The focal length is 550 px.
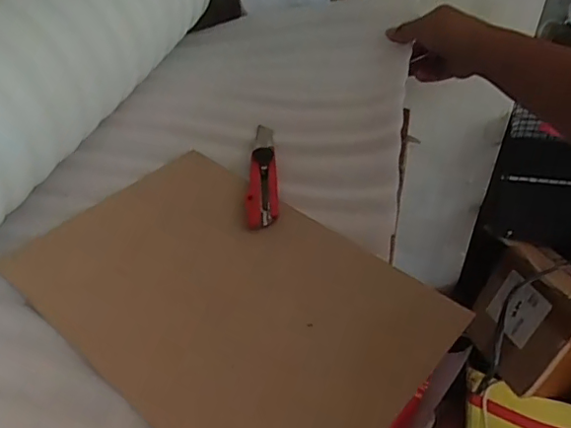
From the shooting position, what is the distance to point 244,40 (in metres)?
0.79

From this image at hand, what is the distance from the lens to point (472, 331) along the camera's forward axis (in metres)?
1.05

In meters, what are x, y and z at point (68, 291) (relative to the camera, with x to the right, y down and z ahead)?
(-0.181, 0.064, 0.456)

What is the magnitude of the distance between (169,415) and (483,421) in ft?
3.01

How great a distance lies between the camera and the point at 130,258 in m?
0.48

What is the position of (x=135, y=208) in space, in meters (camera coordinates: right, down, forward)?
(-0.144, -0.005, 0.526)

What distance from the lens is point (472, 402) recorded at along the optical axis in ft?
3.60

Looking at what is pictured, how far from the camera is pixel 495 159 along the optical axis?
90.6cm

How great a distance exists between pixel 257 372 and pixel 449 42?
0.46 metres

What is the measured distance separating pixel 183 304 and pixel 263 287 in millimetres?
66

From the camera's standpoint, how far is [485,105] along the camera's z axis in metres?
0.82

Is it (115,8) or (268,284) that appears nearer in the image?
(268,284)

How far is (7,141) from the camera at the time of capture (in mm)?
464

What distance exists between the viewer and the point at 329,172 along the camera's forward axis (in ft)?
1.90

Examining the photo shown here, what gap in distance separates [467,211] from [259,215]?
0.57m

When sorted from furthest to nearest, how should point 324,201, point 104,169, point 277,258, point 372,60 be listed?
point 372,60, point 104,169, point 324,201, point 277,258

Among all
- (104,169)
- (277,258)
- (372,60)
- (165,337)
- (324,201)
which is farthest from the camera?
(372,60)

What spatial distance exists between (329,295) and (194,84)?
1.259 feet

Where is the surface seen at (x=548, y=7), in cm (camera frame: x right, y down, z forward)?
(38.3, -30.0, 80.0)

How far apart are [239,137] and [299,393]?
1.123ft

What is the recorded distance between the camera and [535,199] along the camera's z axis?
2.857ft

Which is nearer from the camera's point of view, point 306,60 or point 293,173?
point 293,173

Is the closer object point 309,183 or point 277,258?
point 277,258
